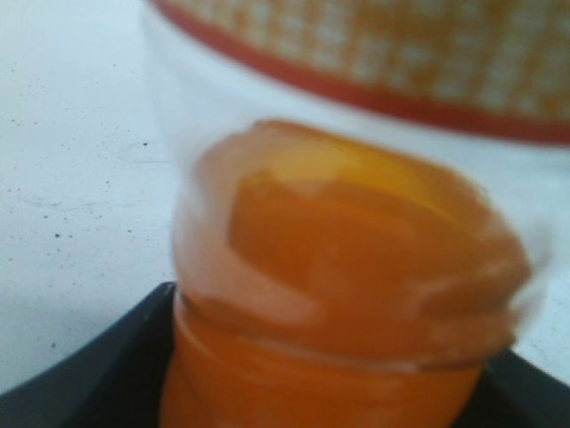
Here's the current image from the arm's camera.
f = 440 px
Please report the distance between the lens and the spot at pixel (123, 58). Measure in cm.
Close to 33.3 cm.
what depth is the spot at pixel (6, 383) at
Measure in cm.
Its depth is about 15.0 cm.
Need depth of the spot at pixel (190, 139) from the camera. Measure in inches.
It's about 10.3 in away.
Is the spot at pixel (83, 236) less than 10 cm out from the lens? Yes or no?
no
